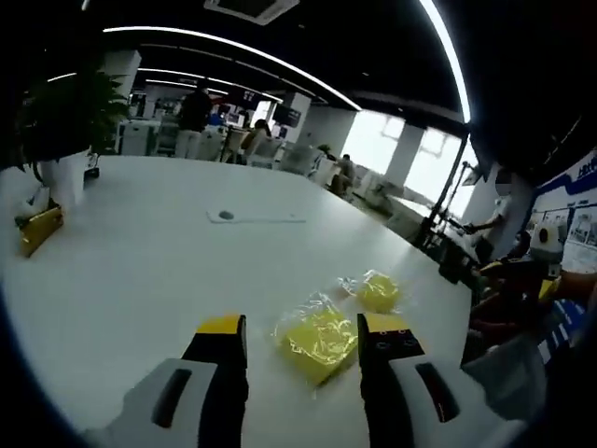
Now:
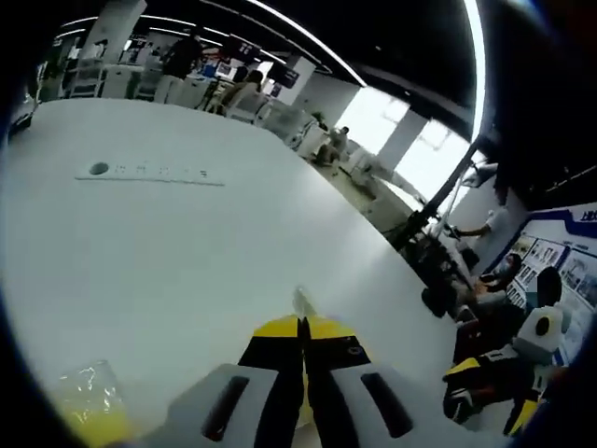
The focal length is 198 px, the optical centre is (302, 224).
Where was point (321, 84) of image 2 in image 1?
[319, 116]
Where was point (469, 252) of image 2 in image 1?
[484, 243]
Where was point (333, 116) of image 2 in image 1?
[337, 145]
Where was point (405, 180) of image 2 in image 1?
[416, 193]
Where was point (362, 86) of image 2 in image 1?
[358, 110]
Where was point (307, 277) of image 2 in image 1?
[370, 262]
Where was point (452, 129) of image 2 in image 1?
[449, 133]
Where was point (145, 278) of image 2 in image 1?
[304, 268]
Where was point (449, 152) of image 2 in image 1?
[449, 156]
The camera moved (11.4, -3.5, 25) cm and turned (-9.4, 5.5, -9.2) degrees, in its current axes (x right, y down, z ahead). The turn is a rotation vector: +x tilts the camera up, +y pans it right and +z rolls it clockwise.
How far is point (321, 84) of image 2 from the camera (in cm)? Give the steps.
Same point in image 1: (319, 116)
Lens distortion: too large to triangulate
Depth by eye ≈ 520.1 cm
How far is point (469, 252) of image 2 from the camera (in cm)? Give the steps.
Same point in image 1: (484, 243)
Lens distortion: too large to triangulate
Depth by eye ≈ 147.8 cm
